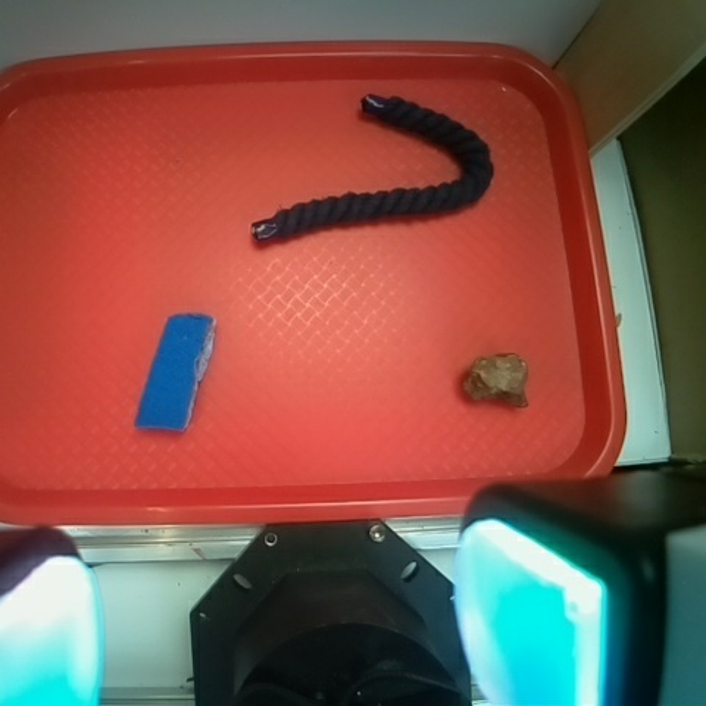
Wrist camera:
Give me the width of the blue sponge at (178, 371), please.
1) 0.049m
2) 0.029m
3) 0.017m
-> 2
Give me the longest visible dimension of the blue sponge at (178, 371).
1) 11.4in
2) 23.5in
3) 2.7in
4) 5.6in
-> 3
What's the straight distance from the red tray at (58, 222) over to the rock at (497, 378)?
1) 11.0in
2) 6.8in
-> 1
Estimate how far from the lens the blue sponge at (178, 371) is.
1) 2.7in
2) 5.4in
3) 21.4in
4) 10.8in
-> 4
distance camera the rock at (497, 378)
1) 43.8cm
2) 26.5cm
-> 2
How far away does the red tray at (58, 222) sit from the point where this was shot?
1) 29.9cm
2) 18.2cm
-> 1
